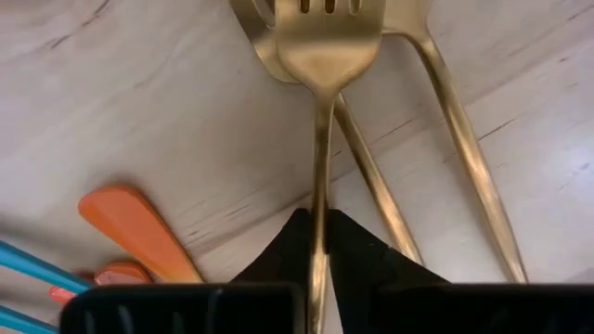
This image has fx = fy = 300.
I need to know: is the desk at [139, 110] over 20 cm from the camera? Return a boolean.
false
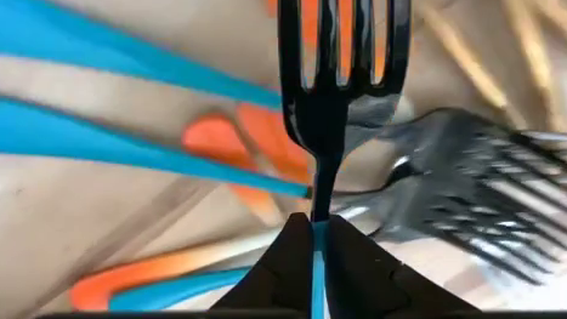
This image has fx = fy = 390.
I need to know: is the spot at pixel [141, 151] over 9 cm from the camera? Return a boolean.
true
